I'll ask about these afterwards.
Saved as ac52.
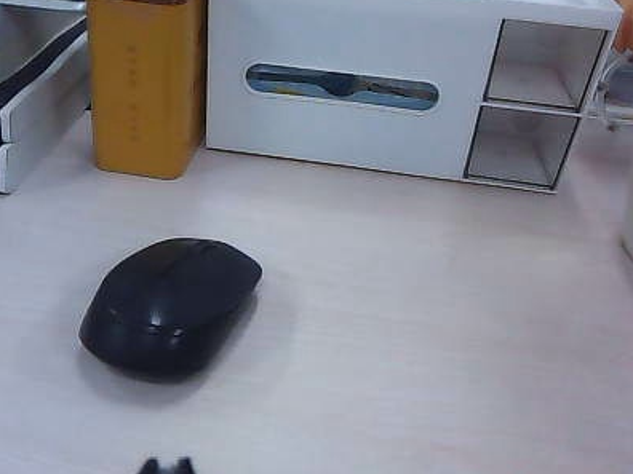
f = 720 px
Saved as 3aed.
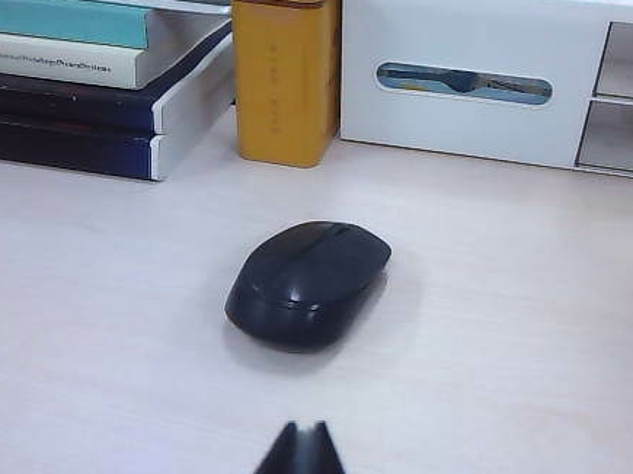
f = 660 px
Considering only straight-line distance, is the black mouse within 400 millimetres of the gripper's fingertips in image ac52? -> yes
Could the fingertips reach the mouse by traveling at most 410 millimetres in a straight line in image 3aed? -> yes
